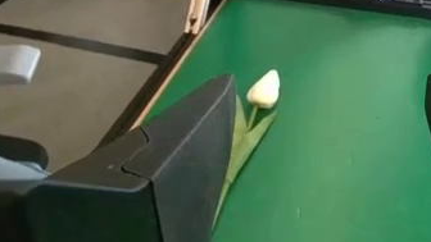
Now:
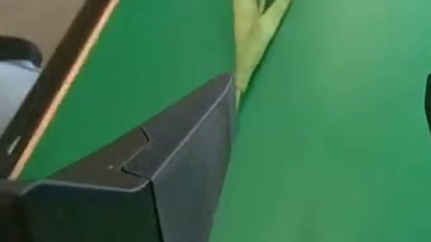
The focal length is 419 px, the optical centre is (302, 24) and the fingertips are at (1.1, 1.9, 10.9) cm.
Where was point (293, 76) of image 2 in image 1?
[267, 176]
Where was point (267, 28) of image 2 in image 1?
[251, 141]
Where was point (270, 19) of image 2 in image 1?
[254, 135]
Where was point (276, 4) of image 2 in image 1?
[260, 125]
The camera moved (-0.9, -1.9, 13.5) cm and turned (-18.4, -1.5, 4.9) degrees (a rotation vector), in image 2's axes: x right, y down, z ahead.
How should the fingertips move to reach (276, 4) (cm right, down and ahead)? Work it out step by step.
In image 1: (260, 125)
Lens distortion: small, but the shift is too small to rely on once the turn is undone
Depth by eye ≈ 29.6 cm
Right of the camera = (x − centre x) × depth / focal length = (276 − 302) × 29.6 / 419 = -1.8 cm
Down from the camera = (y − centre y) × depth / focal length = (4 − 24) × 29.6 / 419 = -1.4 cm
From the fingertips = (right, down, depth) − fingertips = (-1.8, -1.4, 29.6) − (1.1, 1.9, 10.9) = (-2.9, -3.3, 18.7) cm
Between the fingers? no
